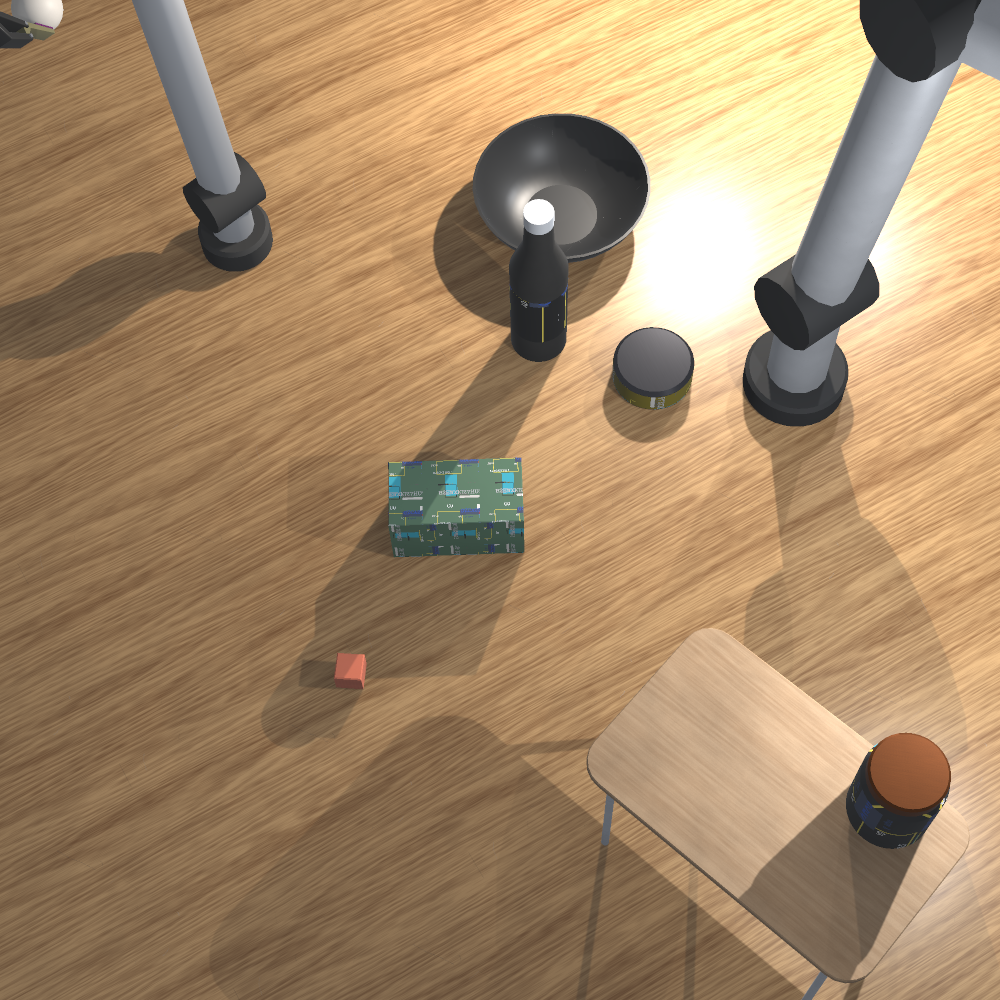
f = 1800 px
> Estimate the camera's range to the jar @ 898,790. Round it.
138 centimetres
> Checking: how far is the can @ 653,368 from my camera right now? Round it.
188 centimetres
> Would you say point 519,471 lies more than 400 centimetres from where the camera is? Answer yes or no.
no
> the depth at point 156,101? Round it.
209 centimetres
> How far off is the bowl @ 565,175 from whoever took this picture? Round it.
203 centimetres
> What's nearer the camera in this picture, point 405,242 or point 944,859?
point 944,859
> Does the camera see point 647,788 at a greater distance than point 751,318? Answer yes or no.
no
